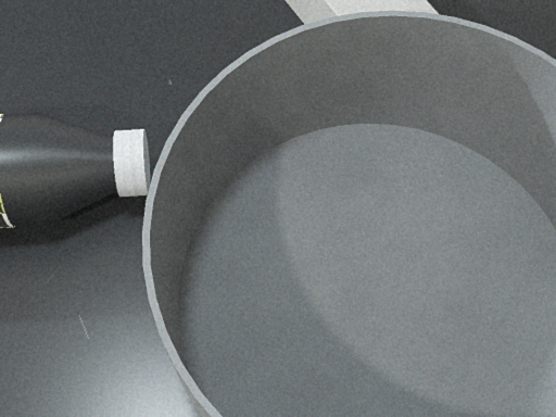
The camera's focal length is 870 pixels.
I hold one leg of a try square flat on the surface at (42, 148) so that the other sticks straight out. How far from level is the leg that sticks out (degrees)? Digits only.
67

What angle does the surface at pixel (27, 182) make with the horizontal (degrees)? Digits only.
40

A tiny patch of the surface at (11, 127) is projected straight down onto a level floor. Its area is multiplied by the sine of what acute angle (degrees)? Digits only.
70

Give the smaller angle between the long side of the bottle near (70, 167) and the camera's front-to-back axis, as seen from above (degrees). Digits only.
81

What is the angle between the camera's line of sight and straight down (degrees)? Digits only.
24

